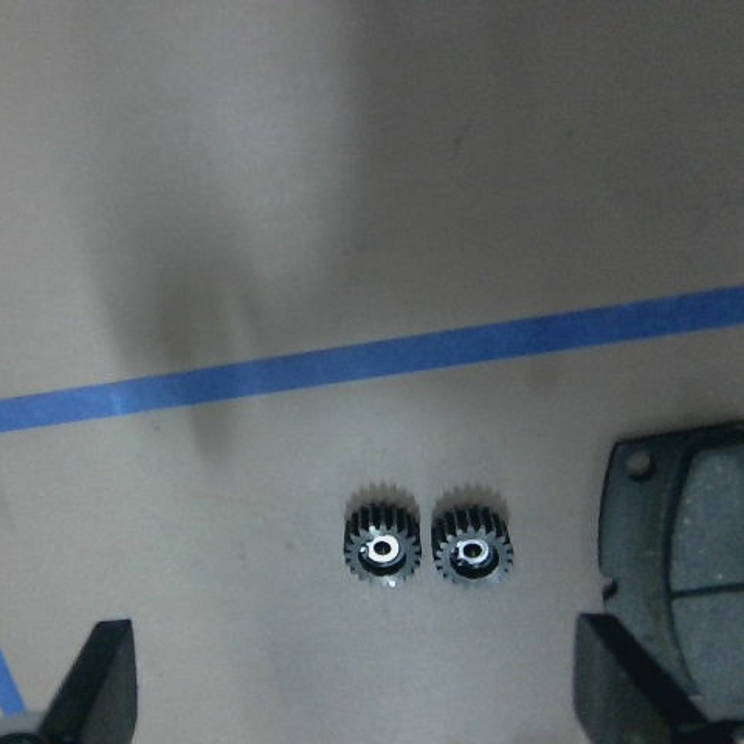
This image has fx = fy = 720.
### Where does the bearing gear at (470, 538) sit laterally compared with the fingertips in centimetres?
Right: 3.5 cm.

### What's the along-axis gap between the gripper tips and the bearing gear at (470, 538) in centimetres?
3.5 cm.

